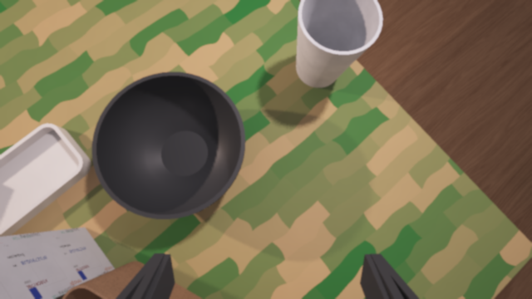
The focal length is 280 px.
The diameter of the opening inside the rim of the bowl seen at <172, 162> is 5.6 inches.
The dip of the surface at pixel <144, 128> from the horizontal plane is 41°.
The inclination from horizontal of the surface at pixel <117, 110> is 82°.
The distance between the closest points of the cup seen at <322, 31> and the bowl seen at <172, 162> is 3.6 inches.
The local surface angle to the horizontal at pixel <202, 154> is 0°.
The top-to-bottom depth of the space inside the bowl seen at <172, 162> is 2.4 inches.
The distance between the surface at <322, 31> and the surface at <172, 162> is 9.4 inches.
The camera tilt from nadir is 12°.
